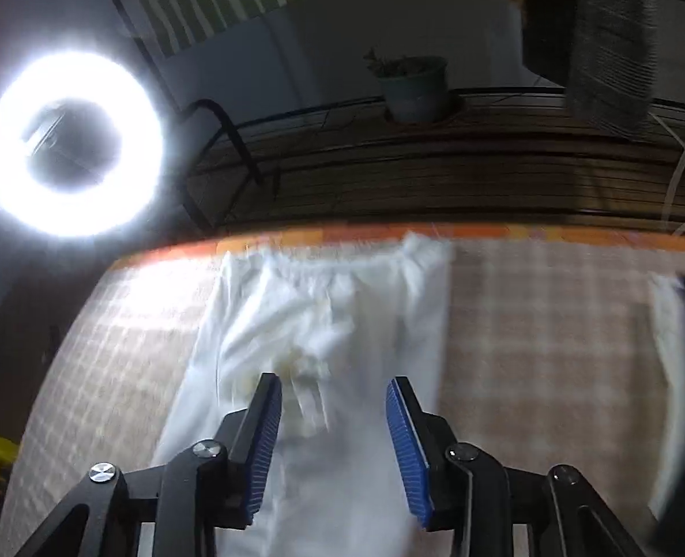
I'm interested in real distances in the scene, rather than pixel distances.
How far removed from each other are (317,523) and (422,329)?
17.3 cm

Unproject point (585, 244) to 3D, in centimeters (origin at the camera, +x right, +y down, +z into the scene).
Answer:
(23.5, -3.5, 28.1)

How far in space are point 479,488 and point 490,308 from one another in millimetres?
236

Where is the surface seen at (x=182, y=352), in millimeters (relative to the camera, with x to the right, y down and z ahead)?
(-176, 81, 356)

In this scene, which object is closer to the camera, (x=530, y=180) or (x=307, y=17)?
(x=530, y=180)

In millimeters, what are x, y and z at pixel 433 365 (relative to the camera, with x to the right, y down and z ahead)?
(71, 67, 262)

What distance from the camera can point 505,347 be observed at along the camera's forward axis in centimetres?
25.1

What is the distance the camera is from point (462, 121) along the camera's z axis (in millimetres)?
641

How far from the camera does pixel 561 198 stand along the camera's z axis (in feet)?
2.417

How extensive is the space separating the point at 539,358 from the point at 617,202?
0.745 metres

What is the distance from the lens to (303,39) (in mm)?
1038

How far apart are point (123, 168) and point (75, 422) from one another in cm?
36.1

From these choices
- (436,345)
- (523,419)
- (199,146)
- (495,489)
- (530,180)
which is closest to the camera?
(495,489)

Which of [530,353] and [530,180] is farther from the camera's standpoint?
[530,180]

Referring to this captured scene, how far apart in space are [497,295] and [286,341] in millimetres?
192

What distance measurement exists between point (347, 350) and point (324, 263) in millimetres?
121

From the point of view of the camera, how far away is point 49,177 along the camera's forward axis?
340 millimetres

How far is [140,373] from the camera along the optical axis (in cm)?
35.9

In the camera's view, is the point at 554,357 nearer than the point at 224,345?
Yes

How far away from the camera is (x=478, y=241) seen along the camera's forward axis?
0.324 meters

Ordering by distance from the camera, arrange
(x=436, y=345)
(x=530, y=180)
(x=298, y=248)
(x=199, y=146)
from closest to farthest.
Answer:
(x=436, y=345), (x=298, y=248), (x=530, y=180), (x=199, y=146)

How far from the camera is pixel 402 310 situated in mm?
302

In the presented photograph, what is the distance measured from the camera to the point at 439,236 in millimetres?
341
